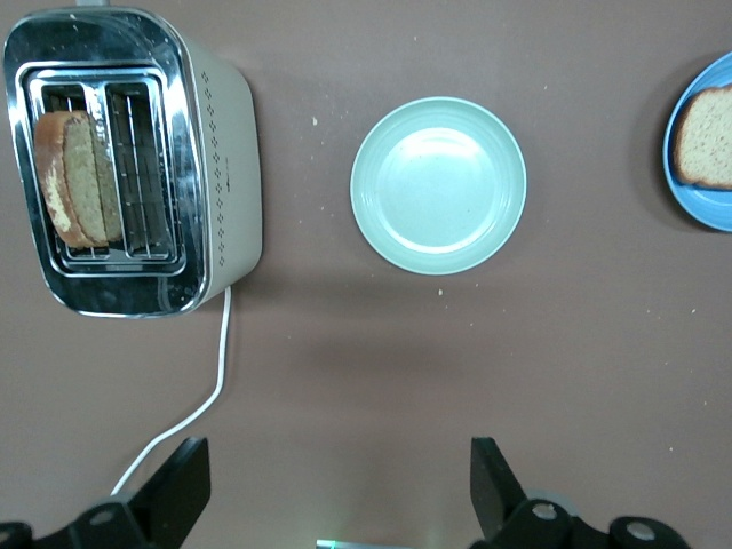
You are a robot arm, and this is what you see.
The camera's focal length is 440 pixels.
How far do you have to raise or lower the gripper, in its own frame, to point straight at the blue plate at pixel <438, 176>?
15.0 centimetres up
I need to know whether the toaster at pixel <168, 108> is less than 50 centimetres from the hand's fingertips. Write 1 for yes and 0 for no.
1
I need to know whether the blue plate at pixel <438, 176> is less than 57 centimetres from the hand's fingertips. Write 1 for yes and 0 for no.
1
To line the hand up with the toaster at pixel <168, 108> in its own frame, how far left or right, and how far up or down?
14.7 centimetres left, 18.0 centimetres up
